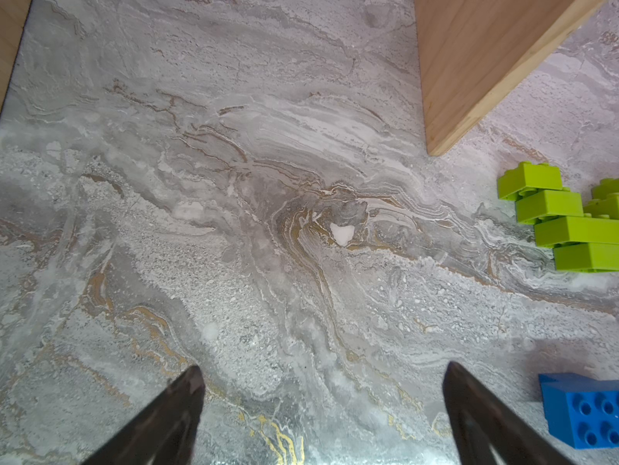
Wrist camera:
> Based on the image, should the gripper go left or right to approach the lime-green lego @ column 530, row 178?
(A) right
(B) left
A
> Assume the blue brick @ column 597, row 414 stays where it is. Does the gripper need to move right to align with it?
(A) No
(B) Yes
B
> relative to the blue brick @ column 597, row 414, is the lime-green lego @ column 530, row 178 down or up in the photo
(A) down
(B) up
B
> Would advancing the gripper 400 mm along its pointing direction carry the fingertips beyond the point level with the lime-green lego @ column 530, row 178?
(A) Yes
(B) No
A
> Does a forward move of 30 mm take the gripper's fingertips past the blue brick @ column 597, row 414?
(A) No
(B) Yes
A
